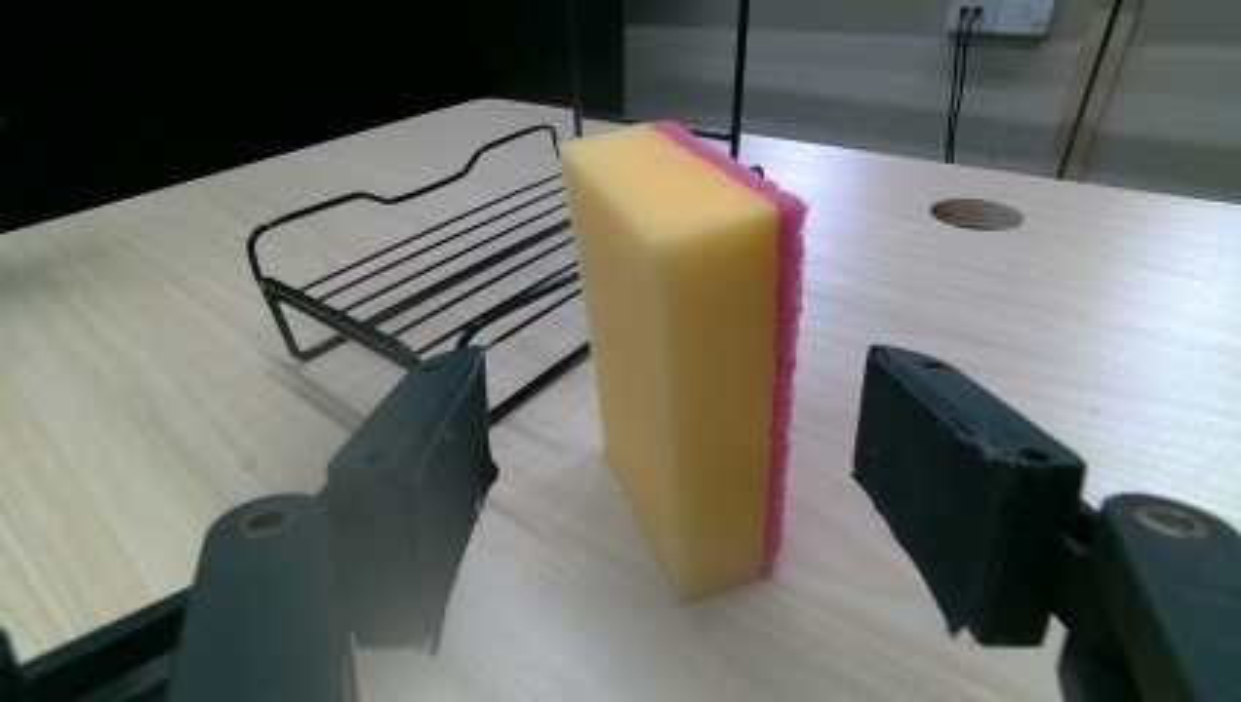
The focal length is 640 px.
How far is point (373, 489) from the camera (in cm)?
6.8
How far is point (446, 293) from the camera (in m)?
0.33
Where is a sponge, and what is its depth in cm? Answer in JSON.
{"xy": [686, 226], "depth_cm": 11.6}
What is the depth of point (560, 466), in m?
0.22
